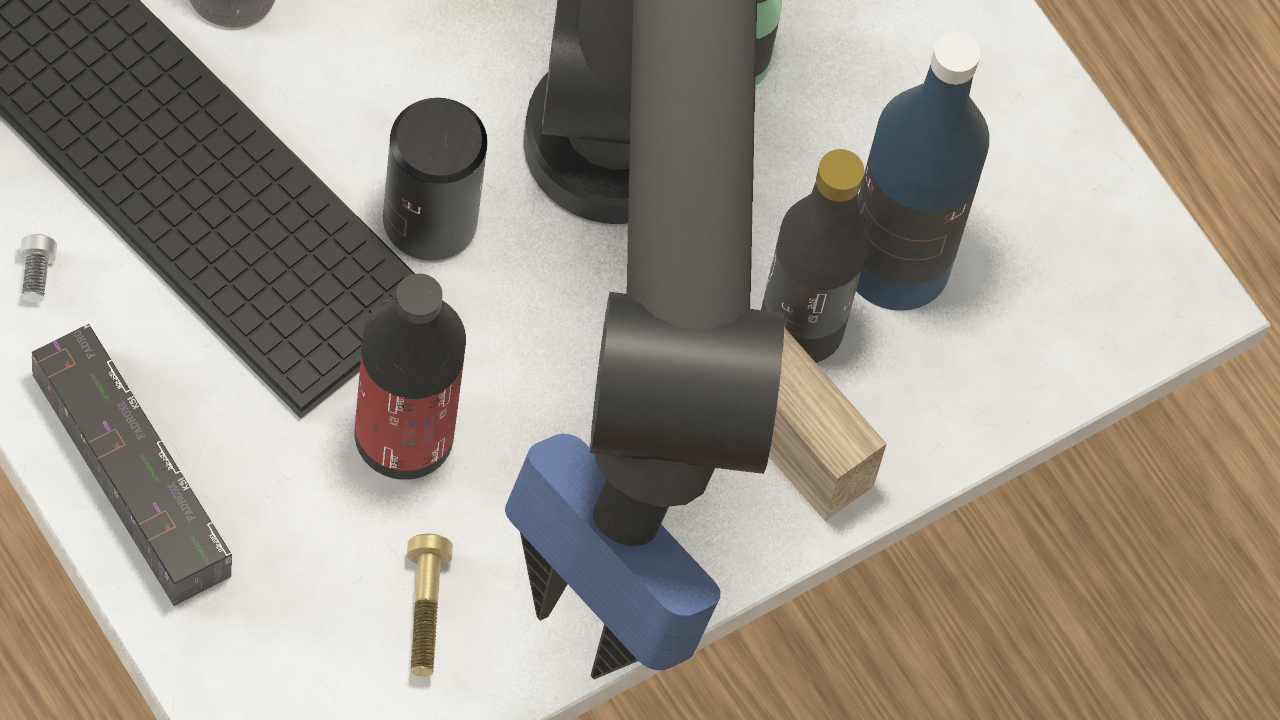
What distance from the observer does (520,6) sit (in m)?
3.752

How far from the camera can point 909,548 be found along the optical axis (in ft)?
14.567

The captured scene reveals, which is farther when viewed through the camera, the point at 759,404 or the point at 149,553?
the point at 149,553

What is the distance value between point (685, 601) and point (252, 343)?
518 millimetres

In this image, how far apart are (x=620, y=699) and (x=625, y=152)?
0.833 meters

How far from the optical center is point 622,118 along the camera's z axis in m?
3.578

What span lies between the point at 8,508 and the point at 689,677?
1.911ft

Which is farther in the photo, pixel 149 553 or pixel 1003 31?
pixel 1003 31

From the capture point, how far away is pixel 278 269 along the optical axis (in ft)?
11.893

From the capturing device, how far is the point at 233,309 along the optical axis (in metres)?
3.609

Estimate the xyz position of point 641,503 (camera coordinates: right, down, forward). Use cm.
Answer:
(0.1, 8.7, 319.3)

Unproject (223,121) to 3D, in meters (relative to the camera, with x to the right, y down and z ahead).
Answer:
(-0.289, -0.166, 3.671)

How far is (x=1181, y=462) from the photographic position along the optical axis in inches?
177.06

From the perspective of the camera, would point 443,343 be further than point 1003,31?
No

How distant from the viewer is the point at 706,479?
3.178 meters

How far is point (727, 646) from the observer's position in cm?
438.7

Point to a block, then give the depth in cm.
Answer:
[821, 436], 354.7 cm

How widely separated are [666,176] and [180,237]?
1.995 feet
